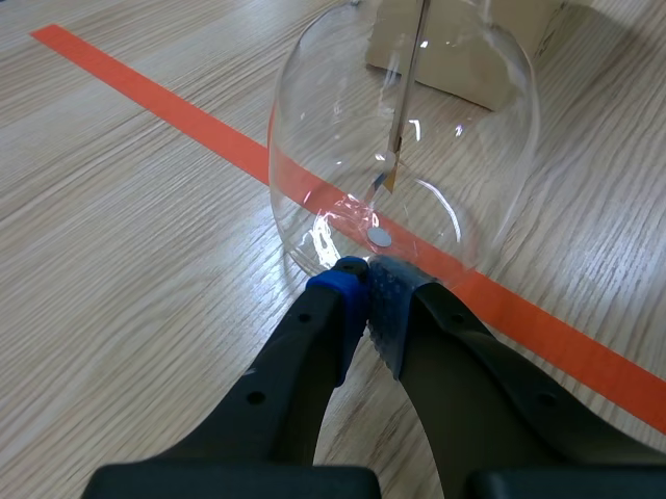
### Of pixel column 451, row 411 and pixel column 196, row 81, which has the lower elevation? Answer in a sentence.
Pixel column 196, row 81 is lower.

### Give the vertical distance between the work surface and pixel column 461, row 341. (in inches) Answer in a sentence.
Its height is 2.9 inches.

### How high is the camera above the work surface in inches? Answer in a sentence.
The camera is at 6.0 inches.

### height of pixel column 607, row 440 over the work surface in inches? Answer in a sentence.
It's 3.5 inches up.

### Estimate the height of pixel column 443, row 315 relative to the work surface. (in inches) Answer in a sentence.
Its height is 2.7 inches.

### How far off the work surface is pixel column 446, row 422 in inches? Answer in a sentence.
It's 2.2 inches up.

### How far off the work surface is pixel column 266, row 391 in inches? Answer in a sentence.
Its height is 3.2 inches.

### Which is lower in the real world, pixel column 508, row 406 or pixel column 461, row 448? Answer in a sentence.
Pixel column 461, row 448 is lower.

